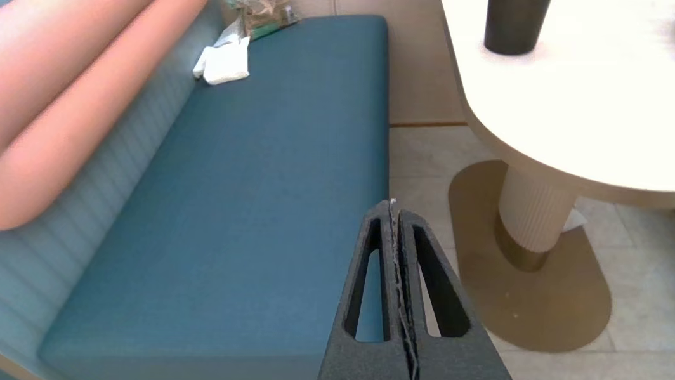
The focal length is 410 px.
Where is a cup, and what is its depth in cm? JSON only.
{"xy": [514, 26], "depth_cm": 46.0}
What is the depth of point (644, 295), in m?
1.052
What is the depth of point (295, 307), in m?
0.546
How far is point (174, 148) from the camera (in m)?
0.809
